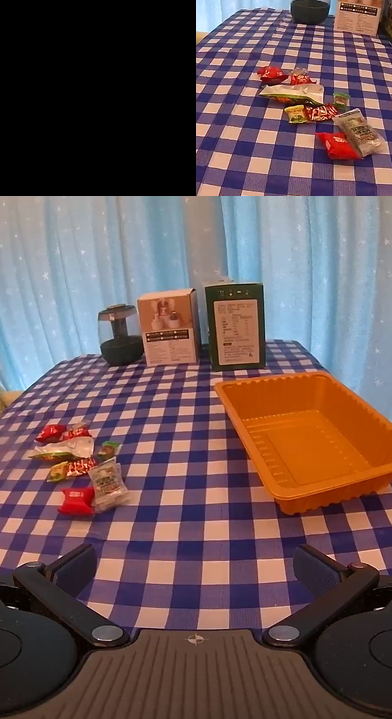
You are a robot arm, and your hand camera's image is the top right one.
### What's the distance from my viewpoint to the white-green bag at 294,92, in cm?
About 42.5 cm from the camera.

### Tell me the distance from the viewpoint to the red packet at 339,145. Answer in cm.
About 32.2 cm.

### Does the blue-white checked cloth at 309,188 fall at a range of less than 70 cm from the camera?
Yes.

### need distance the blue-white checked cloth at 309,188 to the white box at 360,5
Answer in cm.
Best guess: 58.1 cm.

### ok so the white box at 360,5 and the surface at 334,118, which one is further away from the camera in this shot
The more distant is the white box at 360,5.

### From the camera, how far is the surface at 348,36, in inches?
Somewhere near 27.8 in.

